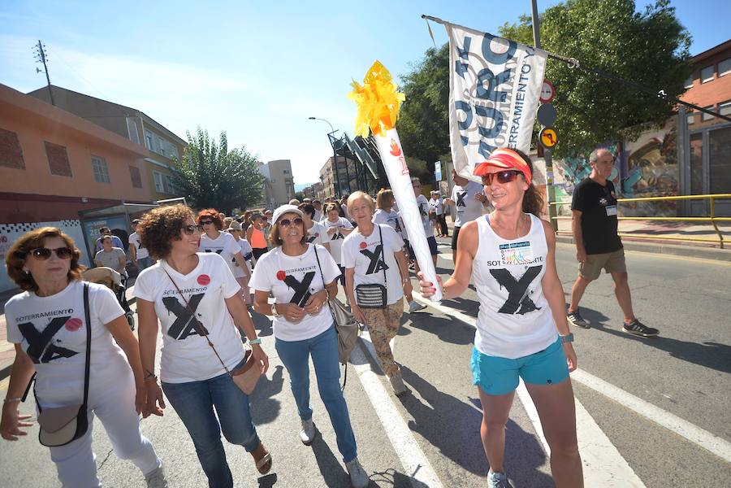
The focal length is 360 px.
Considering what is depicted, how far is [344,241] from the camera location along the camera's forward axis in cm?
353

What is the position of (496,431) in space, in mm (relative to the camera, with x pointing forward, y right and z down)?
(2088, 763, 1089)

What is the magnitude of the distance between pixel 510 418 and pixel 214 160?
1280 inches

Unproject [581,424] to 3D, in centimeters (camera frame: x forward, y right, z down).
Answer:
(273, 164, 137)

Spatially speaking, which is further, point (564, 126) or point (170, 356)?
point (564, 126)

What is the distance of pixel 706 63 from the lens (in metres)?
22.0

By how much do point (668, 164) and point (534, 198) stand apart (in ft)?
46.4

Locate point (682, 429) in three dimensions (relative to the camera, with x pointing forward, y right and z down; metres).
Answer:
(2.55, 2.25, 1.31)

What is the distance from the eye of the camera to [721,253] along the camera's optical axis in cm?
703

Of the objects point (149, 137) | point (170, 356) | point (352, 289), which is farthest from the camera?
point (149, 137)

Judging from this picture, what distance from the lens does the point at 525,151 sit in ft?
9.74

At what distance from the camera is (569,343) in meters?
2.15

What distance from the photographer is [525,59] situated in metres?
3.16

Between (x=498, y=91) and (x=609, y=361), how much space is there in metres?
2.87

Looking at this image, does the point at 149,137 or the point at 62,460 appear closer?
the point at 62,460

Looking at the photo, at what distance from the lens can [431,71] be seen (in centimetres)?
2945

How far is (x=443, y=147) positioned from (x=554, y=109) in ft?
75.9

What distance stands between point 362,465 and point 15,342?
2.44 metres

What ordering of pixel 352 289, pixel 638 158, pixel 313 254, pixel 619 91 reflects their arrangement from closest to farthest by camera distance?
pixel 313 254 → pixel 352 289 → pixel 619 91 → pixel 638 158

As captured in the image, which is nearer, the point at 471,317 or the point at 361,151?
the point at 471,317

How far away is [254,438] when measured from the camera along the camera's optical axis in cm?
250

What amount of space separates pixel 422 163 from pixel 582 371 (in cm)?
3106

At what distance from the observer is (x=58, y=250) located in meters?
2.31
